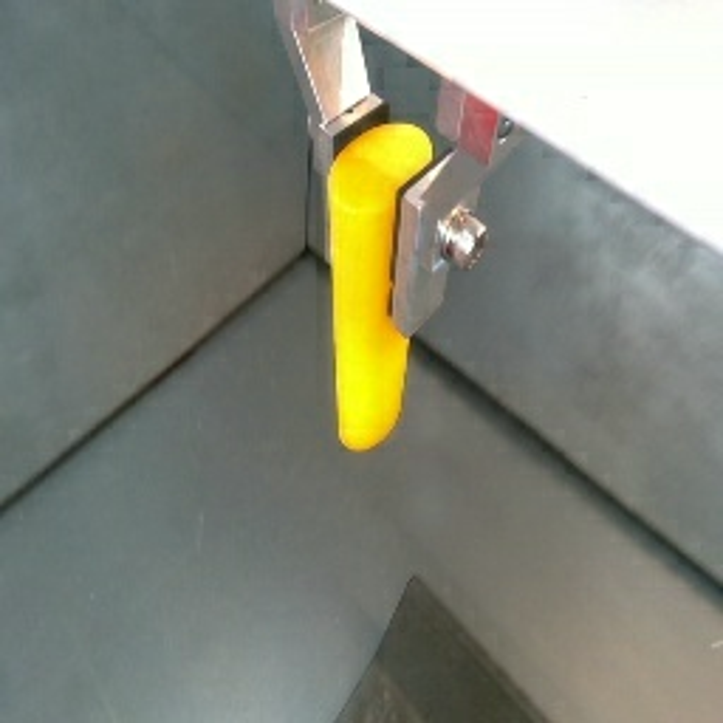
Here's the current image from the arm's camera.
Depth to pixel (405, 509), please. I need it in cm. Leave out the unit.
27.2
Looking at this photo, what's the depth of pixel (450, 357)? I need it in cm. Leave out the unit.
31.5
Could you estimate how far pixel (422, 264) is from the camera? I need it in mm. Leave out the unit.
117
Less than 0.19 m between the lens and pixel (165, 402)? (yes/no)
no
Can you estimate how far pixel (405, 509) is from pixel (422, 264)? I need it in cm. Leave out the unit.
17.8
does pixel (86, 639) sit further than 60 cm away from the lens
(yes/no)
no
